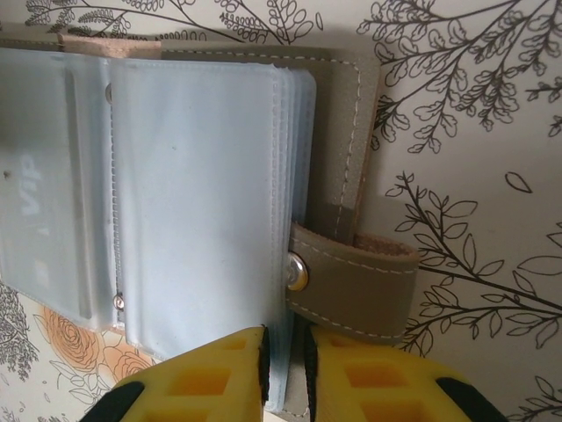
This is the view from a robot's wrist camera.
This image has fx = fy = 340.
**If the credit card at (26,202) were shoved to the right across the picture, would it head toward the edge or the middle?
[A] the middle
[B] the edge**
A

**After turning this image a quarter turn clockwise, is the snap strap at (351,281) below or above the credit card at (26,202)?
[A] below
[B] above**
A

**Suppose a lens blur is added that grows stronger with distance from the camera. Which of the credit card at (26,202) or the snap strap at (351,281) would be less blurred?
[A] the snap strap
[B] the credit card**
A

